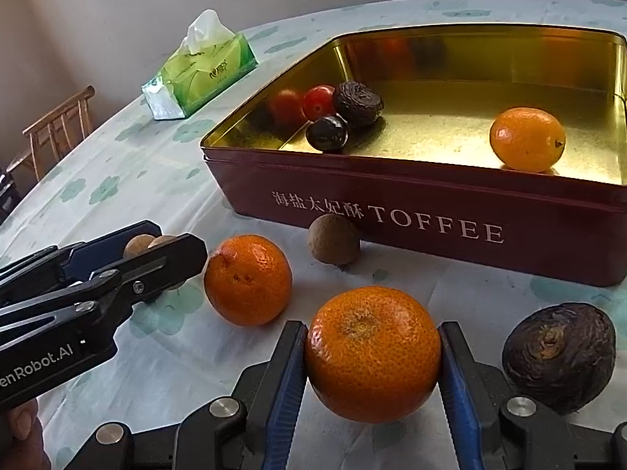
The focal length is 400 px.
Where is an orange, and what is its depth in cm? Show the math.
Position in the image: (374, 344)
Opposite edges: (305, 354), (440, 354)
Size in pixels = 440 - 305 = 135 px
Physical size: about 3.7 cm
Depth = focal length * physical size / size in pixels = 400 * 3.7 / 135 = 11.0 cm
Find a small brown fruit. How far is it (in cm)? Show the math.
Position in the image: (332, 234)
Opposite edges: (308, 240), (359, 240)
Size in pixels = 359 - 308 = 51 px
Physical size: about 2.3 cm
Depth = focal length * physical size / size in pixels = 400 * 2.3 / 51 = 18.0 cm
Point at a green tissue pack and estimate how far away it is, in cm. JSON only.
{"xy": [214, 57], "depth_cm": 43.0}
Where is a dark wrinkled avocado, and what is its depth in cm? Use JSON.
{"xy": [559, 355], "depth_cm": 10.5}
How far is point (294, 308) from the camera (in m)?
0.177
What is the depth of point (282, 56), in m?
0.493
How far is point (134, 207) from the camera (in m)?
0.300
